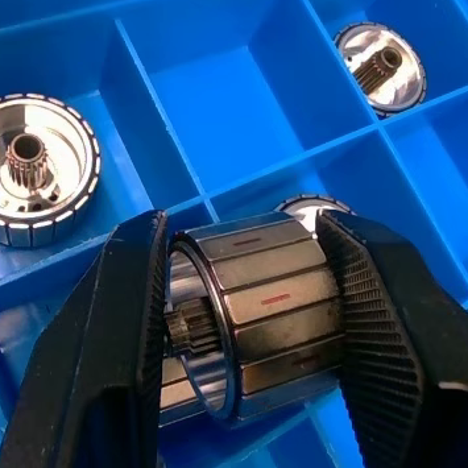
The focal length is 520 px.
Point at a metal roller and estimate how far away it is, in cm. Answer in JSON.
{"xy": [255, 318], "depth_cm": 7.7}
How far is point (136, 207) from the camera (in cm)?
15.1
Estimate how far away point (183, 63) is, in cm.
17.0
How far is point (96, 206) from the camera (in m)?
0.149
